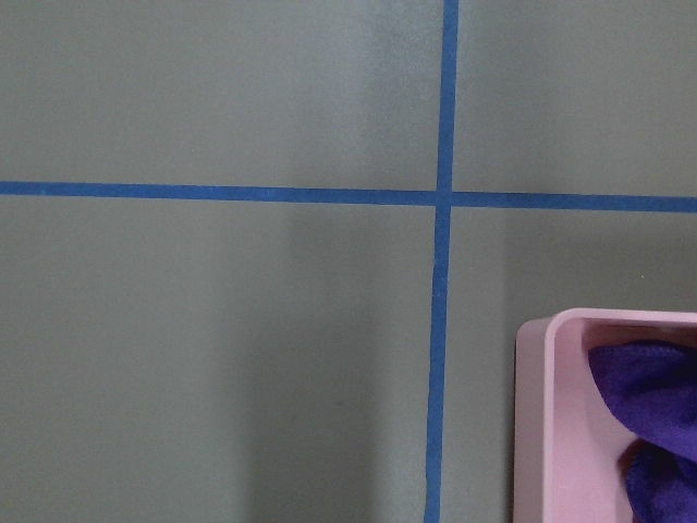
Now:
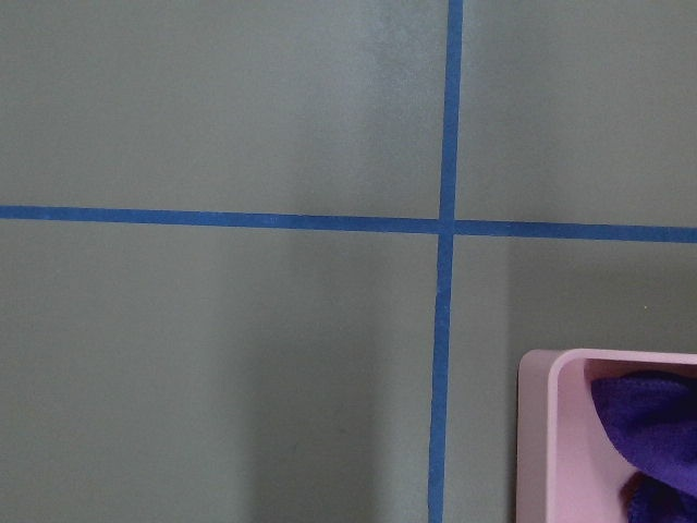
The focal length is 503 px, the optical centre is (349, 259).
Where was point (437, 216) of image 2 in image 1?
[434, 187]
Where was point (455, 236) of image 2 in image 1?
[452, 208]
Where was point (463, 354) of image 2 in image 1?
[461, 325]
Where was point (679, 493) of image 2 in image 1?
[676, 458]
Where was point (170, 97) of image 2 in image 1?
[166, 71]
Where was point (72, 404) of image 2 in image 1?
[70, 379]
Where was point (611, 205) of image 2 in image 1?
[609, 175]
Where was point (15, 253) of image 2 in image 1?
[12, 229]
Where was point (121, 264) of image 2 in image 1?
[118, 238]
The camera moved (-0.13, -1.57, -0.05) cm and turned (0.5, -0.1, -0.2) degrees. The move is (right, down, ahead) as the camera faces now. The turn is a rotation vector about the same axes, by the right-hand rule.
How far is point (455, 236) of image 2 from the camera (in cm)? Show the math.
Match in image 1: (452, 208)
Lens distortion: small
Corrected for the turn = (452, 208) rotated by (-0.5, 0.1, 0.2) degrees = (453, 213)
Shift in y = 213 - 236 = -23 px
Pixels from centre = 213 - 259 = -46 px
Depth = (focal length * move down - pixels from centre * move ahead) / shift = (503 * (-1.57) - (-46) * (-0.05)) / (-23) = (-789.71 - 2.3) / (-23) = -792.01 / (-23) = 34.4 cm
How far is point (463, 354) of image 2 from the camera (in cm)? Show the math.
Match in image 1: (461, 325)
Lens distortion: small
Corrected for the turn = (461, 325) rotated by (-0.5, 0.1, 0.2) degrees = (462, 330)
Shift in y = 330 - 354 = -24 px
Pixels from centre = 330 - 259 = 71 px
Depth = (focal length * move down - pixels from centre * move ahead) / shift = (503 * (-1.57) - 71 * (-0.05)) / (-24) = (-789.71 - (-3.55)) / (-24) = -786.16 / (-24) = 32.8 cm
